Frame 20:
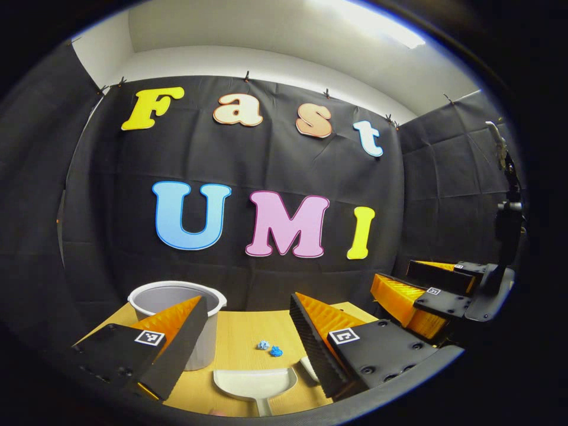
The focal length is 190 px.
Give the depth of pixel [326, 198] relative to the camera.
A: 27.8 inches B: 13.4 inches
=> A
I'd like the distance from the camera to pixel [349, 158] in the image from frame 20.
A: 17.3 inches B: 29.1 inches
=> B
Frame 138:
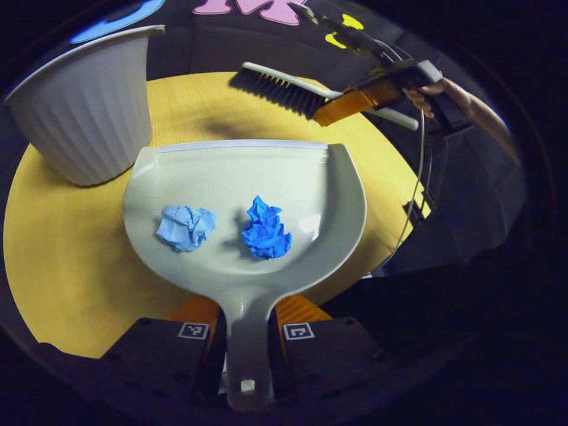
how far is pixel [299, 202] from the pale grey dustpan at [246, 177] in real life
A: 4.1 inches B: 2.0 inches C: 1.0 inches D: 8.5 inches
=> B
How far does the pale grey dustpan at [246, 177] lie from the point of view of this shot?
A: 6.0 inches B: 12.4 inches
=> A
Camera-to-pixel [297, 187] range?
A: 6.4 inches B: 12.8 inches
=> A
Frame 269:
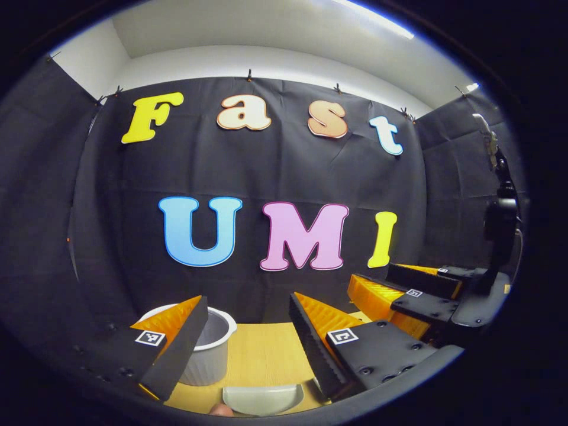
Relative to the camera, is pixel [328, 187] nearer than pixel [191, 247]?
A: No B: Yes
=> A
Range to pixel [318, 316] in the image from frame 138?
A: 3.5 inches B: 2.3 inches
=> A
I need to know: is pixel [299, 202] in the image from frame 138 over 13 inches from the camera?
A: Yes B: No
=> B
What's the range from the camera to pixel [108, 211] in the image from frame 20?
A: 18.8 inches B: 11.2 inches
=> A
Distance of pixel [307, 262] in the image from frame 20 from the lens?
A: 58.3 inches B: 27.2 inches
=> B
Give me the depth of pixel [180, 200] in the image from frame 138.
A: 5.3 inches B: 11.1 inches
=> A
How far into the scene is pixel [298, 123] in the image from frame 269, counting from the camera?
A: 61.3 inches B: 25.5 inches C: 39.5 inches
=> B
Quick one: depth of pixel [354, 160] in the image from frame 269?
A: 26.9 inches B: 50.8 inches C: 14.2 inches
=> A
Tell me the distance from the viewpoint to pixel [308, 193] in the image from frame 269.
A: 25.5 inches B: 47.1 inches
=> A
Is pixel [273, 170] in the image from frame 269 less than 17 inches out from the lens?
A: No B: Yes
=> A
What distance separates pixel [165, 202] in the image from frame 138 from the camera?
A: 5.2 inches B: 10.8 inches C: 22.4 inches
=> A
